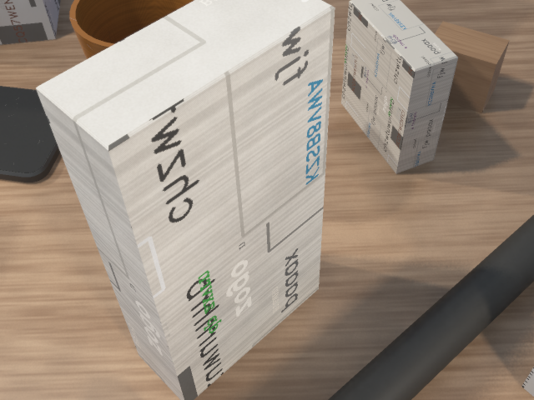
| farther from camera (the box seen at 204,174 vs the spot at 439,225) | The spot at 439,225 |
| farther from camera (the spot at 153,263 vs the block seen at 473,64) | The block seen at 473,64 |
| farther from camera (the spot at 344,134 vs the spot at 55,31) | The spot at 55,31 |
